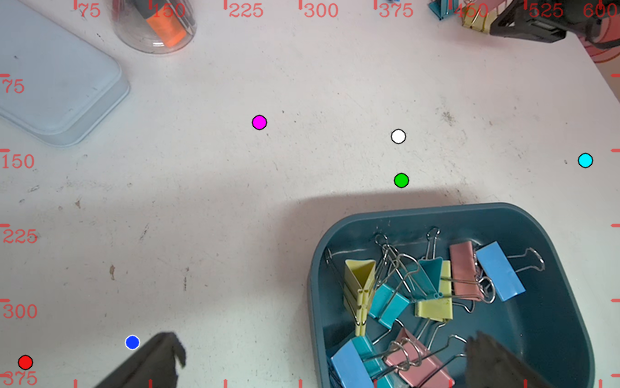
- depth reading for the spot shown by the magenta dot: 334 mm
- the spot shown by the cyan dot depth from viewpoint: 443 mm
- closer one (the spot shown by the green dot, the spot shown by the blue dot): the spot shown by the blue dot
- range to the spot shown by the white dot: 374 mm
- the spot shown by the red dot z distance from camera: 226 mm
